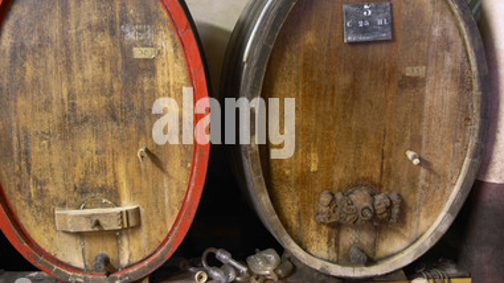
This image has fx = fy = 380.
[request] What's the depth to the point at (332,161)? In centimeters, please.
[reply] 198.7 cm
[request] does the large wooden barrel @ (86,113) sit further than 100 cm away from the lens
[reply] yes
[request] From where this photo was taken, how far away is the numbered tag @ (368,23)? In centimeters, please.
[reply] 186.6 cm
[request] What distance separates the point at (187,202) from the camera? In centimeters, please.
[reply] 200.8 cm
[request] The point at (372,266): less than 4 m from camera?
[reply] yes
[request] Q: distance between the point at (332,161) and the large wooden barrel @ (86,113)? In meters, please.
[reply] 1.293 m
